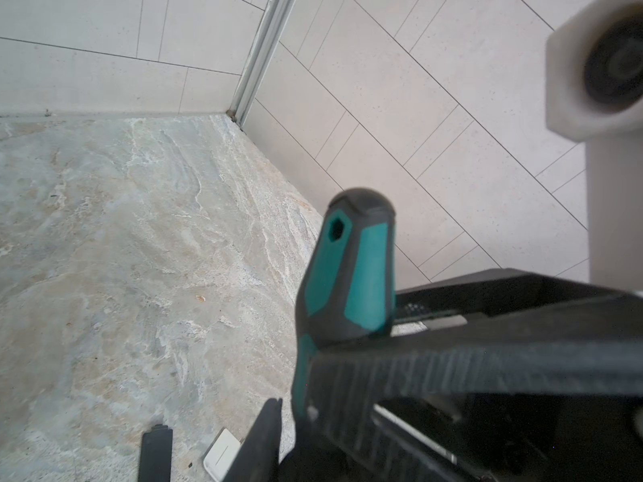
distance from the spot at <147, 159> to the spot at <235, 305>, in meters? 0.258
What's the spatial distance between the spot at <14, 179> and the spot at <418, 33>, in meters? 0.603
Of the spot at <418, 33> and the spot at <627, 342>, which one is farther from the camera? spot at <418, 33>
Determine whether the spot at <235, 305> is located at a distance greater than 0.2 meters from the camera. Yes
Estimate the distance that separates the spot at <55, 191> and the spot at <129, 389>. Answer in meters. 0.234
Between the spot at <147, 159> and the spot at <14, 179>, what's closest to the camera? spot at <14, 179>
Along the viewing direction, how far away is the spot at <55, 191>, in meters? 0.300
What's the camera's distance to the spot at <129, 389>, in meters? 0.233
